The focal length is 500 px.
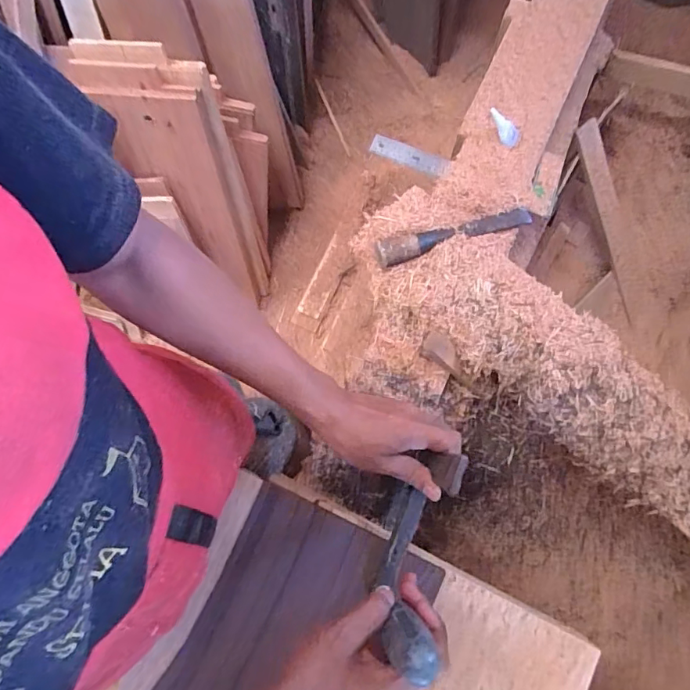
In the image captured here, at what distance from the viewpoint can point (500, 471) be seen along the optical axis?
30.60 inches

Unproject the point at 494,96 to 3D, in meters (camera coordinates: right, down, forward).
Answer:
(0.268, -0.443, 0.845)

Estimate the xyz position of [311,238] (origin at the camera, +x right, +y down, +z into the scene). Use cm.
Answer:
(-9.7, -33.8, 157.0)

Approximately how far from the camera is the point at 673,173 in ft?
4.18

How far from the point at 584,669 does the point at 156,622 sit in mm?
447

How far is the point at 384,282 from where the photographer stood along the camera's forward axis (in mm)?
762

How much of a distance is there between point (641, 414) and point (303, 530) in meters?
0.48

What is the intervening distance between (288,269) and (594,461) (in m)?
1.08

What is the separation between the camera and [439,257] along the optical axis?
2.465 ft

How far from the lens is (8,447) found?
0.22 meters

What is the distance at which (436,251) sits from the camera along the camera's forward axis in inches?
29.63

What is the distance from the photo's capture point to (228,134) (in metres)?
1.16

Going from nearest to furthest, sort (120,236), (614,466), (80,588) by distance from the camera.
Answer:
1. (80,588)
2. (120,236)
3. (614,466)

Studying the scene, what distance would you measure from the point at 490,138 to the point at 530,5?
1.080ft

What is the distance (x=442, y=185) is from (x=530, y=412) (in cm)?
38.2

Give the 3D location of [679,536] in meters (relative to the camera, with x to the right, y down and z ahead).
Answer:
(0.877, 0.498, 1.250)

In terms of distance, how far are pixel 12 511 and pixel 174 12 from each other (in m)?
1.15

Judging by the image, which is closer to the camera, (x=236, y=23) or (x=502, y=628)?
(x=502, y=628)

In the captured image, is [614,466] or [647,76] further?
[647,76]

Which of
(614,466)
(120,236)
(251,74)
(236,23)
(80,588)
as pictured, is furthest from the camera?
(251,74)

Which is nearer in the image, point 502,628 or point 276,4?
point 502,628

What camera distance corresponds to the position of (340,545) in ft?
1.89

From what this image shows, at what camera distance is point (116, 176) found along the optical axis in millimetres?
341
